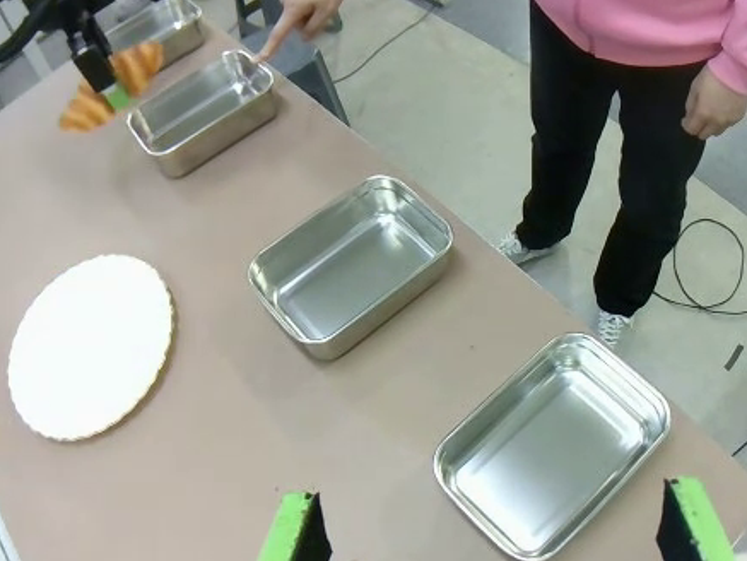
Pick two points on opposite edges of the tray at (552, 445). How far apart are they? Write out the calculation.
Real size: about 13.2 cm
Edges: (498, 390), (607, 499)
Apparent size = sqrt((607 - 498)^2 + (499 - 390)^2) = 154 px
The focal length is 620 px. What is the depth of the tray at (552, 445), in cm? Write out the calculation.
Distance = focal length * real size / apparent size = 620 * 13.2 / 154 = 53.1 cm
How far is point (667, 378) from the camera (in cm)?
155.3
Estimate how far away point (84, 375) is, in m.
0.577
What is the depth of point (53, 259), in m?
0.662
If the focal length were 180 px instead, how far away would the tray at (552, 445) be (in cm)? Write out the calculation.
Distance = focal length * real size / apparent size = 180 * 13.2 / 154 = 15.4 cm
